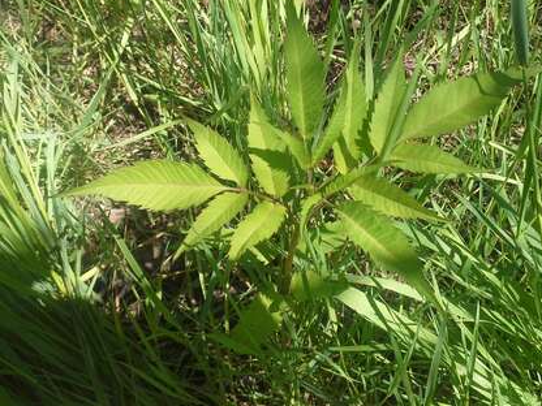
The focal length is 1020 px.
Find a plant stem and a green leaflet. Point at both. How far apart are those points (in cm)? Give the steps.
Plant stem: pixel (289, 258), depth: about 59.3 cm
Green leaflet: pixel (155, 185), depth: about 52.6 cm
Gap in the image plane: about 8.1 cm
Depth gap = 59.3 - 52.6 = 6.7 cm
Total distance = sqrt(gap in the image plane^2 + depth gap^2) = sqrt(8.1^2 + 6.7^2) = 10.5 cm
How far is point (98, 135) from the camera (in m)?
0.796
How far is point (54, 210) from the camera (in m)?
0.660
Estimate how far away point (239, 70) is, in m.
0.695
